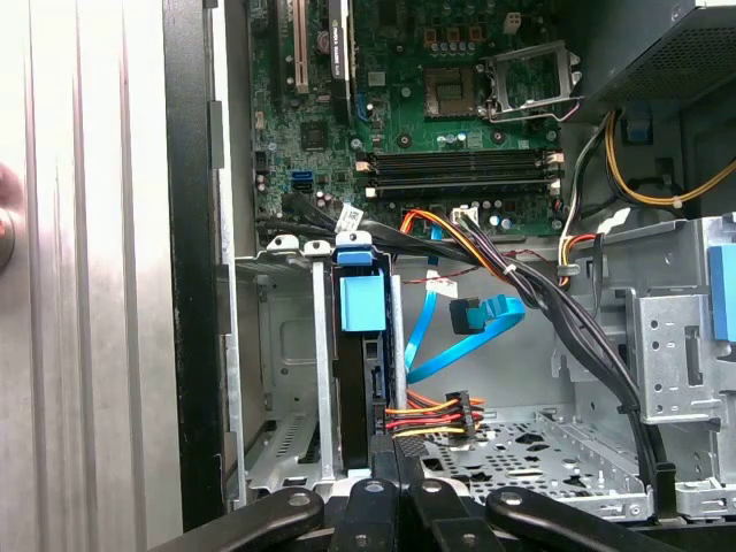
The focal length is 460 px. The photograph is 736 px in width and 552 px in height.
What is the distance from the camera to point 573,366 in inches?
12.54

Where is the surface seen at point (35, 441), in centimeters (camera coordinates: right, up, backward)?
(-27.2, -13.1, -37.1)

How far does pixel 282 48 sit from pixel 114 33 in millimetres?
152

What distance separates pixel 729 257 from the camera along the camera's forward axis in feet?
0.685

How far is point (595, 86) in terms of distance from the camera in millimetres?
321

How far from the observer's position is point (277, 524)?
101 mm

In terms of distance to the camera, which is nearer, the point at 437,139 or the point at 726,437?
the point at 726,437

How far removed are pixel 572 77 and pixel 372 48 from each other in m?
0.156

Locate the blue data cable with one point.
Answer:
(477, 316)

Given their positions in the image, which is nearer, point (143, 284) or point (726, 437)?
point (726, 437)

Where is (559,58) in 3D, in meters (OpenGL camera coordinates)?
(0.147, 0.169, -0.343)

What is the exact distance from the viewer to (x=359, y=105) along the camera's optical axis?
0.353 meters

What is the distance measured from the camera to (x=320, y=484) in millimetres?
220

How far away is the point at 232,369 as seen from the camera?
0.684ft

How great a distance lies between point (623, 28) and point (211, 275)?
29.1 cm

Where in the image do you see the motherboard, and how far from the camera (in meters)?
[460,127], 0.364 meters

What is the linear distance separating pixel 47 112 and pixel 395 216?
30.7 centimetres

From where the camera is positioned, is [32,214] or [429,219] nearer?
[429,219]

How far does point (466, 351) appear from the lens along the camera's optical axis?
26.3cm

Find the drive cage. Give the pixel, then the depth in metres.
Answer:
(288, 380), 0.372 metres

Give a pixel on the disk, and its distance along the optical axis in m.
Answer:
[359,385], 0.223 m
